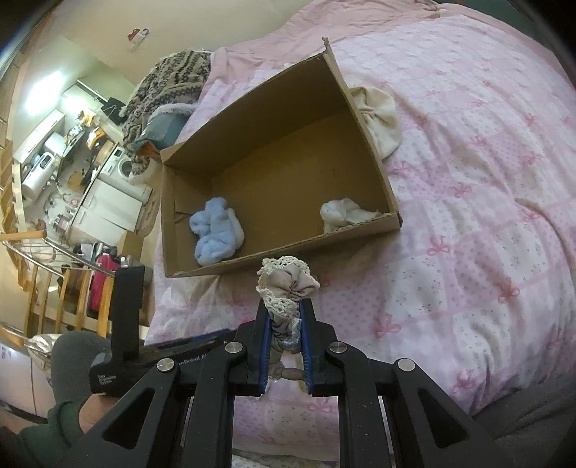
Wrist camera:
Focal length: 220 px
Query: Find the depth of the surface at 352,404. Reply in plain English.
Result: In camera coordinates, the surface at 352,404 has a depth of 4.9 centimeters.
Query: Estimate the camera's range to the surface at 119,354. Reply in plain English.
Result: The distance from the camera to the surface at 119,354 is 12.2 centimeters.
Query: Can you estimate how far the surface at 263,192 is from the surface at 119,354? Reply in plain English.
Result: The distance separating the surface at 119,354 and the surface at 263,192 is roughly 26.7 centimeters.
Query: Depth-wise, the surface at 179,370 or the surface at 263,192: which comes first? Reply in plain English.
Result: Looking at the surface at 179,370 and the surface at 263,192, what sits nearer the lens is the surface at 179,370.
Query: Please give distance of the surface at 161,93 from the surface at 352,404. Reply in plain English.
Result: The distance of the surface at 161,93 from the surface at 352,404 is about 93.4 centimeters.
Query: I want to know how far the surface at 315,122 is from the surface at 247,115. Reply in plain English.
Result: The surface at 315,122 and the surface at 247,115 sit about 9.5 centimeters from each other.
